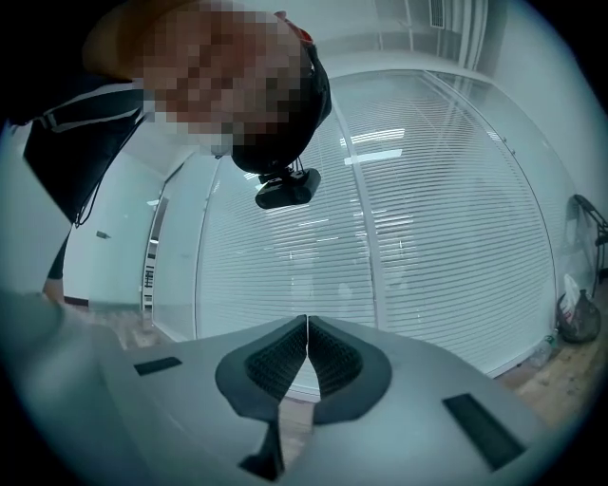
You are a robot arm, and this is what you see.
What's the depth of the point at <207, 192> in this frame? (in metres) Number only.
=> 0.918
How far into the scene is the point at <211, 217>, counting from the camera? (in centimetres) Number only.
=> 83.6
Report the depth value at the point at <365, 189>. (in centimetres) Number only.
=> 54.7
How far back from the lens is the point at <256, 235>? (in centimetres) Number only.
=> 68.0
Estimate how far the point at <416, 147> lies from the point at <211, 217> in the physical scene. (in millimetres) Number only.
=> 1216
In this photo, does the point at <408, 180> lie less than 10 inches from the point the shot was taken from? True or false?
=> false
